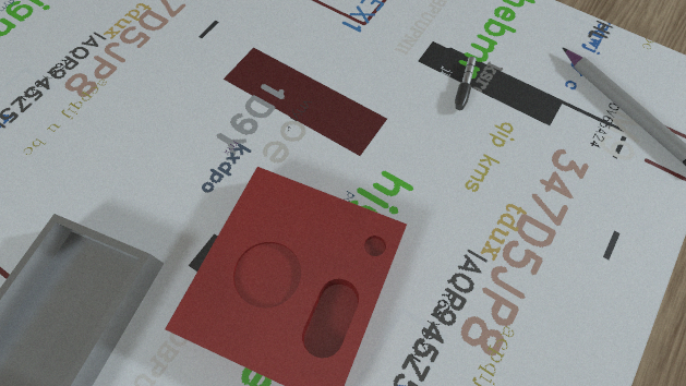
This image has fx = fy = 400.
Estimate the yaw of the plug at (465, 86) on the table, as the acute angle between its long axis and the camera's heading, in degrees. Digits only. 16
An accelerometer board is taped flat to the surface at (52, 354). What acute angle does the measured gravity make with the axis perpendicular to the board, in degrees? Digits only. 0
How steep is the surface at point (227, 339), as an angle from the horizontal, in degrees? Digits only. 0
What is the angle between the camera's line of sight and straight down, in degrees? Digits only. 26
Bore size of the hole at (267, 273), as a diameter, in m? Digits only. 0.04
